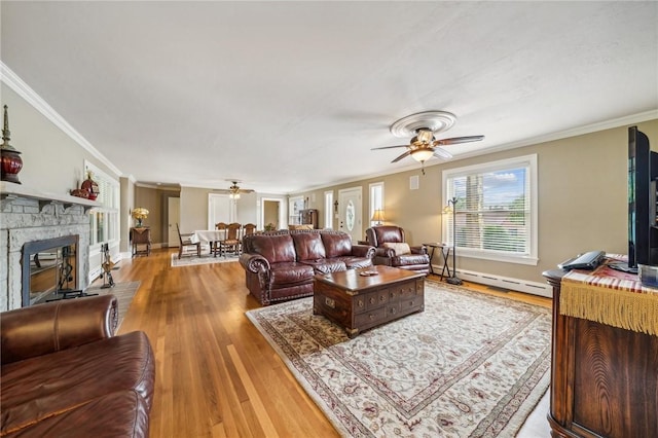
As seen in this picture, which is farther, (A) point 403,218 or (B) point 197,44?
(A) point 403,218

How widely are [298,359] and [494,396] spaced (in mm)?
1400

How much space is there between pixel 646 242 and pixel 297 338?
2.45 meters

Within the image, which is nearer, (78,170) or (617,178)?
(617,178)

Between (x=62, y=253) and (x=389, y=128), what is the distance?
4.37 meters

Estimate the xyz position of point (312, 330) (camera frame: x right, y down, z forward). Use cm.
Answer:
(-18, 116, 246)

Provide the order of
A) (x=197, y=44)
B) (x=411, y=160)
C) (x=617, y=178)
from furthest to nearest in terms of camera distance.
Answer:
(x=411, y=160)
(x=617, y=178)
(x=197, y=44)

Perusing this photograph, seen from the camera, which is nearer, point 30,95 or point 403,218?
point 30,95

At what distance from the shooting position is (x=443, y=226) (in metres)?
4.86

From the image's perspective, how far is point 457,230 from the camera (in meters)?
4.71

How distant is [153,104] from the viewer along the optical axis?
8.43ft

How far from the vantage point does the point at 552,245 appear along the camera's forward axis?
352 cm

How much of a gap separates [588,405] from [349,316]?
1577mm

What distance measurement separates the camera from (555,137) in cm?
344

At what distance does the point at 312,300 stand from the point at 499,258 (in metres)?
3.28

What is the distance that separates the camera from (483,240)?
4.33m

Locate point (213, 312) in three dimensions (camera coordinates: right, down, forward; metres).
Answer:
(-1.44, 1.16, 2.96)

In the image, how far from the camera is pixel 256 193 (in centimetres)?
991

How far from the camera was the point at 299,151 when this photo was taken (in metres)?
4.37

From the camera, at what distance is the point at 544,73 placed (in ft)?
6.65

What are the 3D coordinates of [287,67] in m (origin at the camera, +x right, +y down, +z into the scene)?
(-0.34, -1.24, 1.94)

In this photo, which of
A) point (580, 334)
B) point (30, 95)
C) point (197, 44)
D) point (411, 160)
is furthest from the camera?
point (411, 160)

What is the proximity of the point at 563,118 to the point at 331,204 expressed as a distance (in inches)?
241
